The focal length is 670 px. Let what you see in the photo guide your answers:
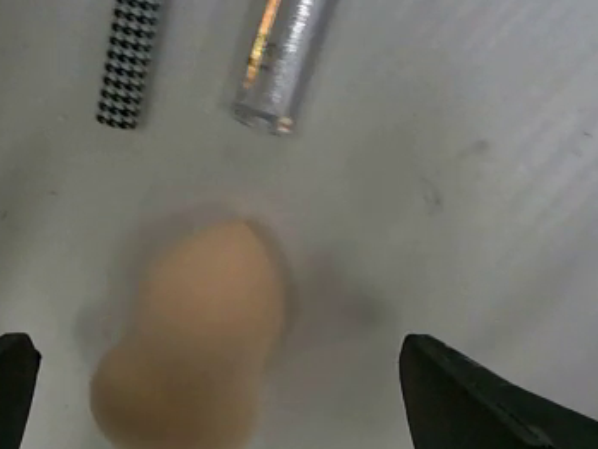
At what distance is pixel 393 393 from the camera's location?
0.552 ft

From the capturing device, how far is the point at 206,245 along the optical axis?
15.4 centimetres

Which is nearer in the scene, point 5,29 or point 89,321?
point 5,29

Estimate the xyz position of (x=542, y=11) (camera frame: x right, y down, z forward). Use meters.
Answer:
(0.048, -0.042, 0.139)

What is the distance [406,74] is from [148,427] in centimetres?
9.6

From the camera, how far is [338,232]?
0.516 feet

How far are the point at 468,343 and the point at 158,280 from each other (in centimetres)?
7.6

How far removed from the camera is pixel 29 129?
0.519ft

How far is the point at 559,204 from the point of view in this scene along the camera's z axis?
15.0cm

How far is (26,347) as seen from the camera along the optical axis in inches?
5.44

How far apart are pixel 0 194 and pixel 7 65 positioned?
3.2cm

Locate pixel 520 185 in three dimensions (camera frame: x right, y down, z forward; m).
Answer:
(0.048, -0.008, 0.149)

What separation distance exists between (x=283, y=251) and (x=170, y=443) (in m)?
0.05

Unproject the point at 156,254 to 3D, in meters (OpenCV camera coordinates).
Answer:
(-0.035, 0.008, 0.164)

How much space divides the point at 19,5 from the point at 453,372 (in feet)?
0.40

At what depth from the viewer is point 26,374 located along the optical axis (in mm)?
138

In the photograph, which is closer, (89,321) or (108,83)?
(108,83)

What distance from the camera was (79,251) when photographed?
16.6cm

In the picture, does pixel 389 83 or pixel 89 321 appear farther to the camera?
pixel 89 321

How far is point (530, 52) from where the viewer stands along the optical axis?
0.14m

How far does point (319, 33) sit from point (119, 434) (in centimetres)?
9.9
